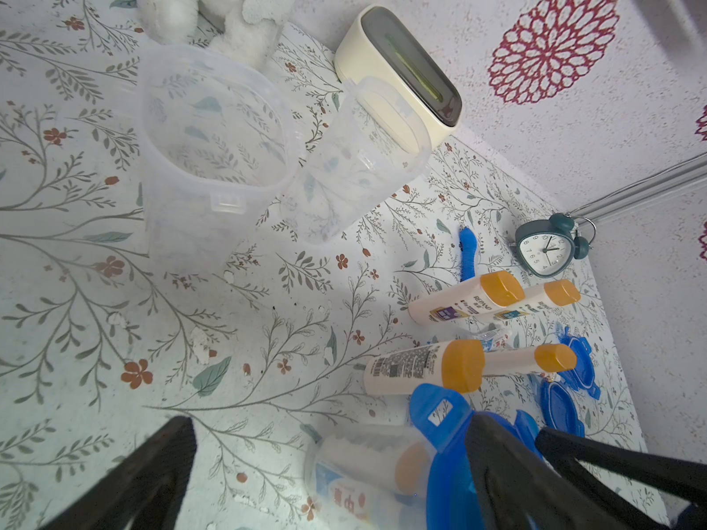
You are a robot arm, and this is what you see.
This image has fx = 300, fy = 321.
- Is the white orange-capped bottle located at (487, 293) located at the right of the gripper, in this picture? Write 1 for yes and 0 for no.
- 1
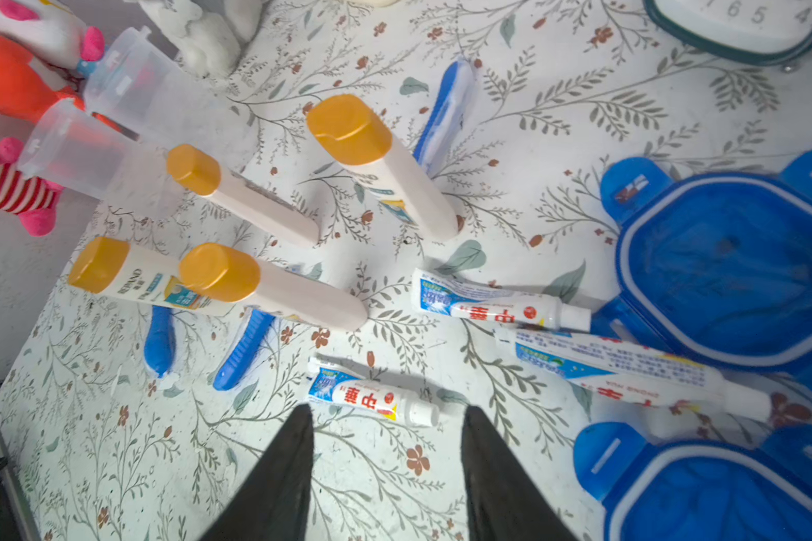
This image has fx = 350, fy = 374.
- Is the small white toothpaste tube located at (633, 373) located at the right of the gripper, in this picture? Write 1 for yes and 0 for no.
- 1
